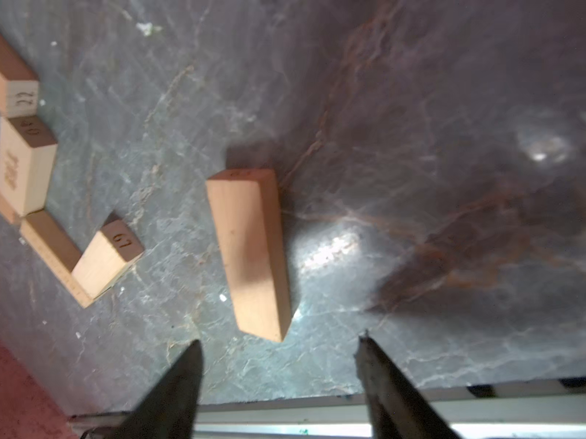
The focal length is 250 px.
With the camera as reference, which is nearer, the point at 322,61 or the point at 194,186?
the point at 322,61

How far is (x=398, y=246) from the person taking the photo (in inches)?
3.65

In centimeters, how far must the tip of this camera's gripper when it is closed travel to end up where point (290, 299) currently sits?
3.0

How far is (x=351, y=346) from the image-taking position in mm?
121

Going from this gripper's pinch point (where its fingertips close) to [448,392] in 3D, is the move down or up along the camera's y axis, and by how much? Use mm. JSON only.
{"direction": "down", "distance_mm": 28}

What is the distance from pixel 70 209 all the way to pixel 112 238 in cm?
5.9

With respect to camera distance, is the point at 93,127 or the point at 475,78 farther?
the point at 93,127

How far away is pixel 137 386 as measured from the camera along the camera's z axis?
0.842 ft

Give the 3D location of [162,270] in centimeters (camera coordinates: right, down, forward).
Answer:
(-8.4, 3.1, 15.5)

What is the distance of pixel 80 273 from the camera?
0.553ft

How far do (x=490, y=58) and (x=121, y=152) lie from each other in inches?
6.02

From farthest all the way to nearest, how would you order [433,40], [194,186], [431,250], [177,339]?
[177,339] → [194,186] → [431,250] → [433,40]

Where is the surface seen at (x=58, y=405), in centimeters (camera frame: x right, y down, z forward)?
(-47.2, 34.9, 47.4)

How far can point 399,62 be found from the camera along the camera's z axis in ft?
0.23

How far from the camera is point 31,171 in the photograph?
0.468 feet

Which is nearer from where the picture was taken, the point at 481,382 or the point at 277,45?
the point at 277,45

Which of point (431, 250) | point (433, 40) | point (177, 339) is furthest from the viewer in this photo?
point (177, 339)

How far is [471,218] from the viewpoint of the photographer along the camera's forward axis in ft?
0.27

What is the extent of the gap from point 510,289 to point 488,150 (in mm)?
45

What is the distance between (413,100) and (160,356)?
24.4 centimetres

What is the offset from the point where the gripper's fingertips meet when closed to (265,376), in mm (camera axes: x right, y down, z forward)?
(-13, 45, 63)

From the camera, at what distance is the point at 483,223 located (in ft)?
0.26

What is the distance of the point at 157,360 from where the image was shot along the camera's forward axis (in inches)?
8.36

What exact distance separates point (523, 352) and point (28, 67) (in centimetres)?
25.9

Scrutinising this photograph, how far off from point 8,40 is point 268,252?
17.9 cm

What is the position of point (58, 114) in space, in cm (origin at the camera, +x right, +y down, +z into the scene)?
(-13.4, -5.6, 13.2)

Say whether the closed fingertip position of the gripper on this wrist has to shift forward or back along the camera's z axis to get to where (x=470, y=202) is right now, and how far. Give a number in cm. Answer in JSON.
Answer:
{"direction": "back", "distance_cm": 1.7}
